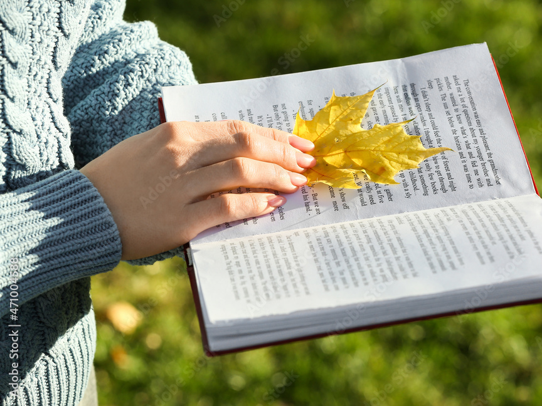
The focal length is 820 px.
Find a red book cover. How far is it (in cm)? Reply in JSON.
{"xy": [381, 324], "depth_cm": 42.5}
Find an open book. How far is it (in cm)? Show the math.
Location: (382, 225)
Endpoints: (187, 250), (532, 185)
Span in pixels = √((532 − 187)² + (250 − 185)²) = 351 px
True span ≈ 19.6 cm
Depth = focal length × true span ÷ span in pixels = 820 × 19.6 ÷ 351 = 45.8 cm
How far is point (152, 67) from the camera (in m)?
0.498
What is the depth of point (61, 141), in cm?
47.5
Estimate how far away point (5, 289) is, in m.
0.426
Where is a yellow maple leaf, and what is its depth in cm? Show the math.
Location: (358, 145)
Endpoints: (293, 132), (450, 150)
Span in pixels = √((450 − 293)² + (150 − 132)²) = 158 px
True span ≈ 9.5 cm
Depth = focal length × true span ÷ span in pixels = 820 × 9.5 ÷ 158 = 49.3 cm
